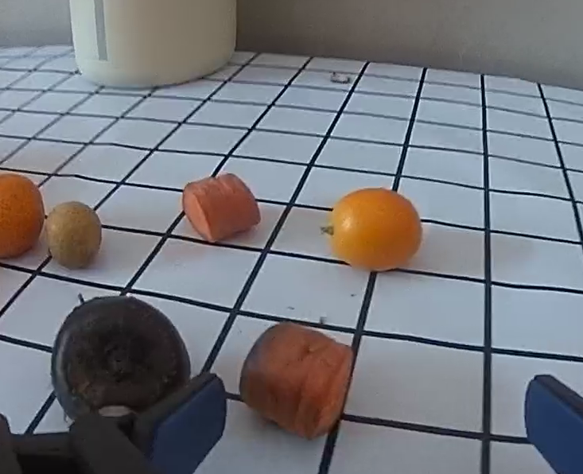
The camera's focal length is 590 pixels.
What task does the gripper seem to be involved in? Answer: Picking up fruit and vegetables
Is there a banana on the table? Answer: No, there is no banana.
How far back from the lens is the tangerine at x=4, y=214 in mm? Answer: 236
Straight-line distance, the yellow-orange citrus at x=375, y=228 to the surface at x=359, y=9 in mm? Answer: 312
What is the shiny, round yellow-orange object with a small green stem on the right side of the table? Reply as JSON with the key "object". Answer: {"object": "yellow-orange tomato or small citrus fruit"}
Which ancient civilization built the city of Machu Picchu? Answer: The Inca civilization built Machu Picchu.
